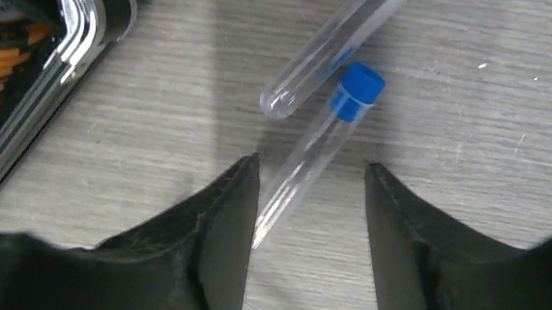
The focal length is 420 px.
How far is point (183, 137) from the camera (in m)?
0.15
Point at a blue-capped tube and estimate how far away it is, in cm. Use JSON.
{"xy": [361, 87], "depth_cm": 13.6}
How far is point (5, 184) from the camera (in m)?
0.16
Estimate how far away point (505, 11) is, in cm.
12.9
